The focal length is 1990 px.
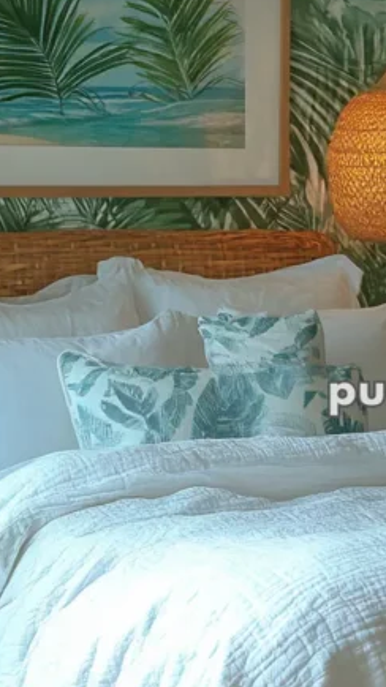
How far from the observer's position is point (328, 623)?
3044 mm

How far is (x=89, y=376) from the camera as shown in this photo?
13.7 ft

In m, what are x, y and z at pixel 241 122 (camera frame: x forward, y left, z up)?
(5.25, -0.13, 0.59)

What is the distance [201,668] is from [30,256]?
2.04 metres

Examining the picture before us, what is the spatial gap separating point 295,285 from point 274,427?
2.57 feet

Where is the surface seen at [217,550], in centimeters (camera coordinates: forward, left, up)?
(333, -4, -35)

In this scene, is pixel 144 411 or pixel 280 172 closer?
pixel 144 411

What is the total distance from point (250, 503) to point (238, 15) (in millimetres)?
1887

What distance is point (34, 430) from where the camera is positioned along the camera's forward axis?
14.0ft

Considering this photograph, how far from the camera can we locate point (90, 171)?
16.6ft

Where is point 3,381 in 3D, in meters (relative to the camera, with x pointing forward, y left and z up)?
(4.29, 0.41, -0.08)

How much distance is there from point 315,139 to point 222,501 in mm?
1866

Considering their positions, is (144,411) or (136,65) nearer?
(144,411)

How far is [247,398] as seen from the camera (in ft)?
14.1

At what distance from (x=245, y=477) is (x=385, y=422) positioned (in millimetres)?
924

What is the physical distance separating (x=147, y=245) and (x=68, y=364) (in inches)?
36.4

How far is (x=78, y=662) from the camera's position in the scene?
332cm

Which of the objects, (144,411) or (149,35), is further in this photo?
(149,35)

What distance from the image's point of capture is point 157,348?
443 cm

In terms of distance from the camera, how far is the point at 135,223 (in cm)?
513

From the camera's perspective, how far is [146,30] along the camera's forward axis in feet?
16.7
